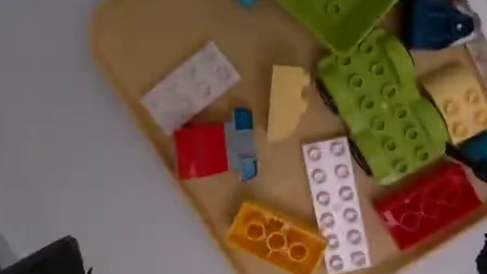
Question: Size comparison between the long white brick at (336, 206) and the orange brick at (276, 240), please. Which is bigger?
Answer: the long white brick

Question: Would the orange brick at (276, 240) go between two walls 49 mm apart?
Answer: yes

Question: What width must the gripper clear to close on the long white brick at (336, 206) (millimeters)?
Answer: roughly 32 mm

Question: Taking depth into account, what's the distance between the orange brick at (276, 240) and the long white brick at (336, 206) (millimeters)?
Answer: roughly 48 mm

